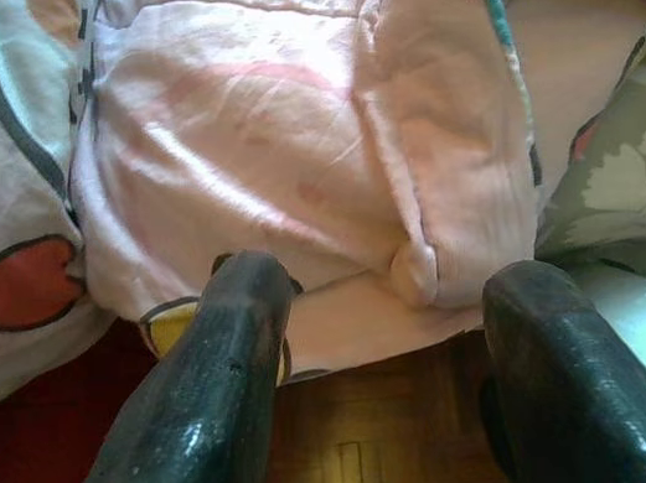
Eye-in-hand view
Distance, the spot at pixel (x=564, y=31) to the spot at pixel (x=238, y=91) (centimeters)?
My estimate is 15.2 centimetres.
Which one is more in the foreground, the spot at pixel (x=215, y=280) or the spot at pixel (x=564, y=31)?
The spot at pixel (x=215, y=280) is the nearer one.
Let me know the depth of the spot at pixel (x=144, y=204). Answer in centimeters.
Roughly 26.1 centimetres from the viewpoint.
